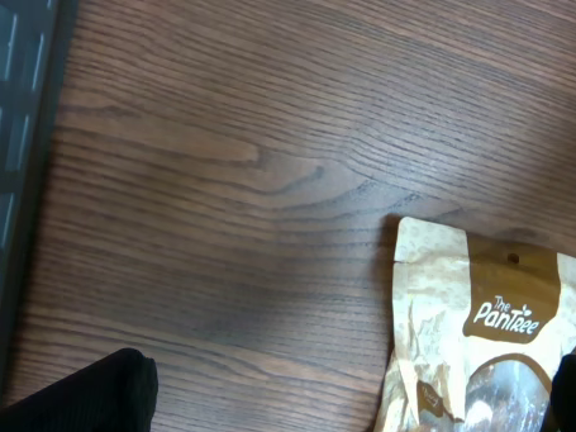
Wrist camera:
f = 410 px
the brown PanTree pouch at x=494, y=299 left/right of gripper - Right.
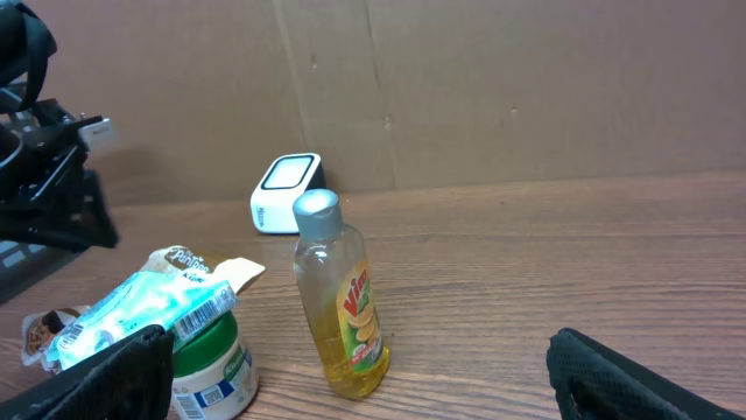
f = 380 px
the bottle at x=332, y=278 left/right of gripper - Left.
